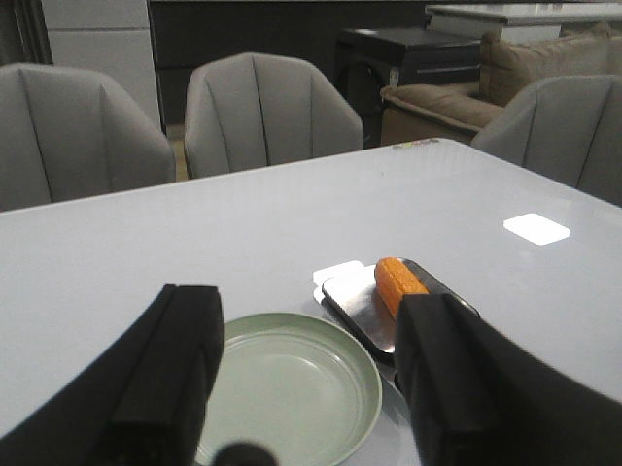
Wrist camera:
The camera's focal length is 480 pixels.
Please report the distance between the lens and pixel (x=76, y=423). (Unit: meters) Maybe 0.069 meters.
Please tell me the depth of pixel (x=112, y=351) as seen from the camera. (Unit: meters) That's 0.086 meters.
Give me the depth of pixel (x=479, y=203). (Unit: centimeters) Pixel (x=479, y=203) sits about 85.8 centimeters away.
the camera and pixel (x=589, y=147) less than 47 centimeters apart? No
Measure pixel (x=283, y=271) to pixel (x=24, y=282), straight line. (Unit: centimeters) Best guess: 33.0 centimeters.
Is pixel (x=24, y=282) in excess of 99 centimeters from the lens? No
